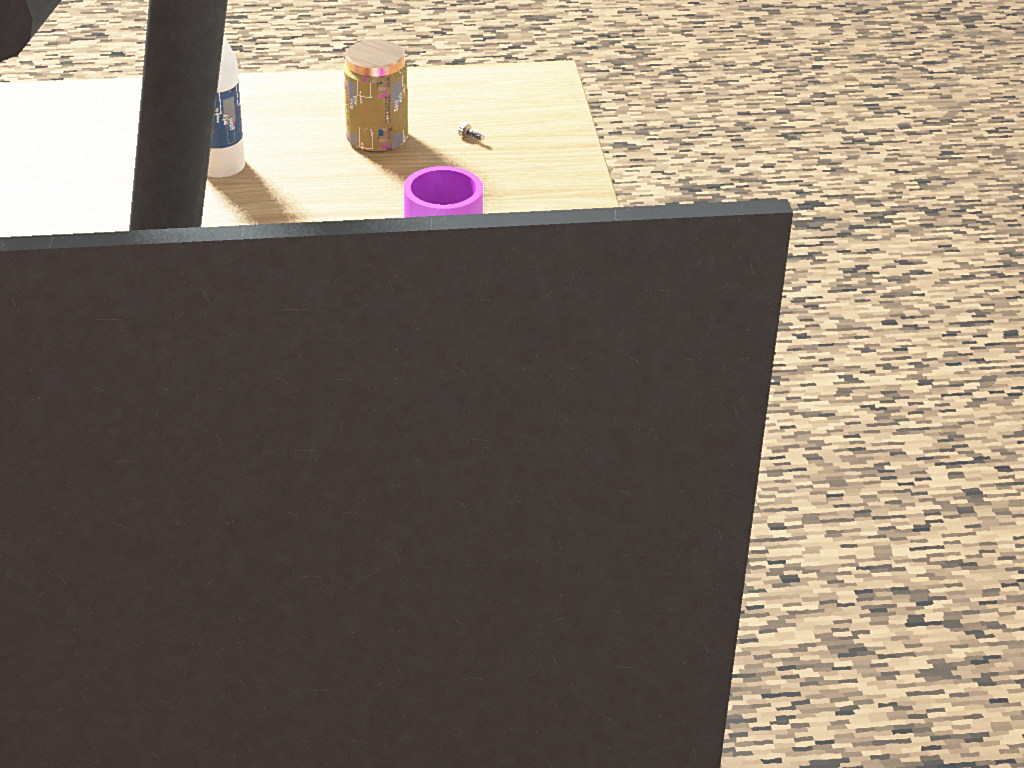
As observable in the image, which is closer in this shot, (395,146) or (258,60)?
(395,146)

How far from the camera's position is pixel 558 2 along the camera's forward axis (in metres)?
4.574

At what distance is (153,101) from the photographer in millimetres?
1726

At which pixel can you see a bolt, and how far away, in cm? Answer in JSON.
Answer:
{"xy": [468, 131], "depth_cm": 237.5}

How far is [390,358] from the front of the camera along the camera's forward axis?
1.562 m

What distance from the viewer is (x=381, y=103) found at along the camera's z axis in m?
2.305

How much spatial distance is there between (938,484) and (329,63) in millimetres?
1815

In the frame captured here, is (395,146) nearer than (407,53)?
Yes

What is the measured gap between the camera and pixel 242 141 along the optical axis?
2300mm

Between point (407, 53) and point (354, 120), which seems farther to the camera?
point (407, 53)

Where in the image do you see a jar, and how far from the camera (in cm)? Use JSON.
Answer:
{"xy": [376, 95], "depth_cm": 229.7}

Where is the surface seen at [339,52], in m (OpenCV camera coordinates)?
(-0.393, -0.755, 4.354)

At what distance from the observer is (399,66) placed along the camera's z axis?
2.295m

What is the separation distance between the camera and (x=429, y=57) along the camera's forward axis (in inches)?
171.03

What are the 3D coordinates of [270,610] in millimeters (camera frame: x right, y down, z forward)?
(-217, 204, 1719)

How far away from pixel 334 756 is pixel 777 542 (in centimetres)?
137.5

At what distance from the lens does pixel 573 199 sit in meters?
2.278

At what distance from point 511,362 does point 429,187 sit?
70.3cm

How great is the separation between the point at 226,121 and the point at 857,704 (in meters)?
1.275
